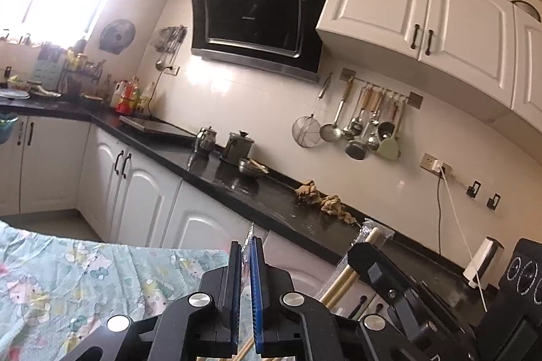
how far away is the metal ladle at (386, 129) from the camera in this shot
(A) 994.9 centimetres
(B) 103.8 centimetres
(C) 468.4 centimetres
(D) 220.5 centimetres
(B)
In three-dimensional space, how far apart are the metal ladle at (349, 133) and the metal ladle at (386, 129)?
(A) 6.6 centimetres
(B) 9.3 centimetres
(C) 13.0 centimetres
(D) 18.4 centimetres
(D)
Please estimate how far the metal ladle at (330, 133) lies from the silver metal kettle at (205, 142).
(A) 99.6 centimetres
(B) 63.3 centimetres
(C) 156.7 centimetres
(B)
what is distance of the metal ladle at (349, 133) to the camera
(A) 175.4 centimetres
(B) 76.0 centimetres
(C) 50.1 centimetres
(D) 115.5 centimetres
(D)
